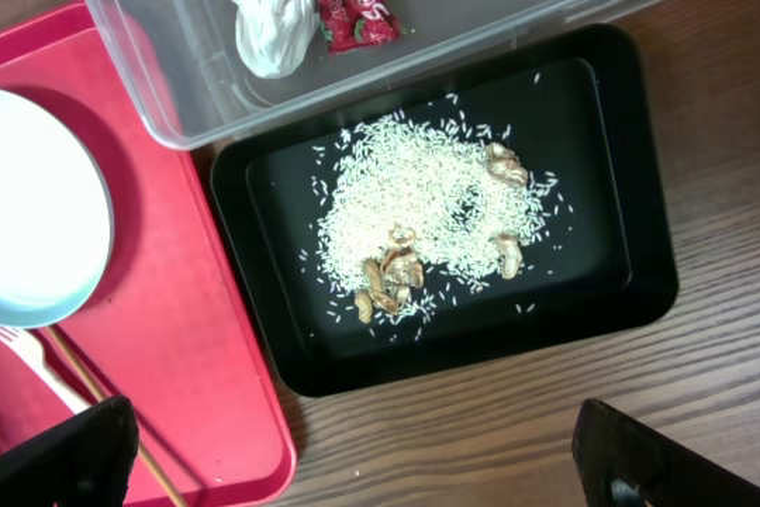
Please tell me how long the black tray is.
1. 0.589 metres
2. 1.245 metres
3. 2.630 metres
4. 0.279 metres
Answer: 4.
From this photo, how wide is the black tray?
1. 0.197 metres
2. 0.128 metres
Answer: 1.
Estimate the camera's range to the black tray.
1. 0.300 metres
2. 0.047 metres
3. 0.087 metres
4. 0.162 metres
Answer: 1.
